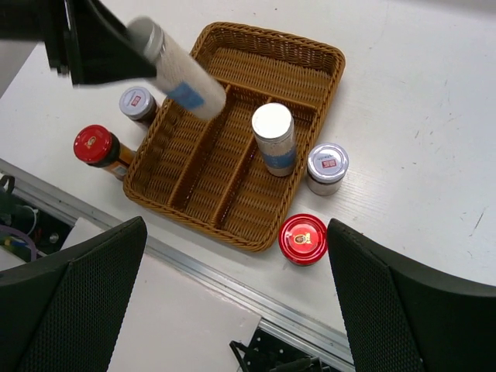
forward reach from fingertips to the wicker tray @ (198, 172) (centimetres) = 30.8
fingertip-to-wicker tray lateral offset (centimetres; use signs: + is left) = 8.9
the short jar @ (328, 158) side relative to gripper (left/right) = right
the short jar @ (328, 158) along-axis distance ahead of gripper (centimetres) = 24.7
